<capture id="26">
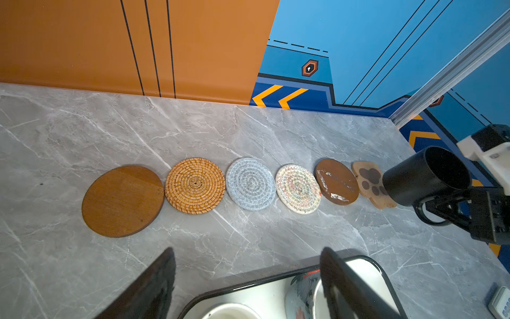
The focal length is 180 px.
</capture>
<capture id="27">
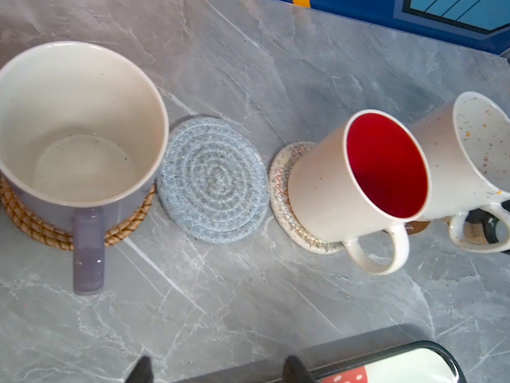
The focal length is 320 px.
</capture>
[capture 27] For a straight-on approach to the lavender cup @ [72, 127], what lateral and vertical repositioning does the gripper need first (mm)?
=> left: 103 mm / up: 26 mm
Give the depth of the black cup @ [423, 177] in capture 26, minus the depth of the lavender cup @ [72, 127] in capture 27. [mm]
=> 89 mm
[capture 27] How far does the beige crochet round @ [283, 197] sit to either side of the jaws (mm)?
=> right: 63 mm
